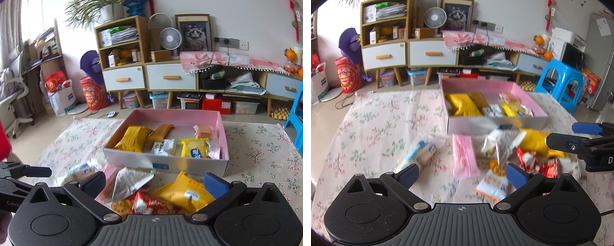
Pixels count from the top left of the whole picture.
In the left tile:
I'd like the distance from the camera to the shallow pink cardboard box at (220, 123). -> About 34.4 cm.
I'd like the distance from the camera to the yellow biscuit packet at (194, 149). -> About 29.8 cm.
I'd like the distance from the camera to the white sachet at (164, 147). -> About 32.6 cm.
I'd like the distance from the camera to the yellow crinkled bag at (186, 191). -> About 19.6 cm.
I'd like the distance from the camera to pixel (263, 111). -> About 105.8 cm.
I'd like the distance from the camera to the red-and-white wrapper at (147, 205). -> About 18.8 cm.
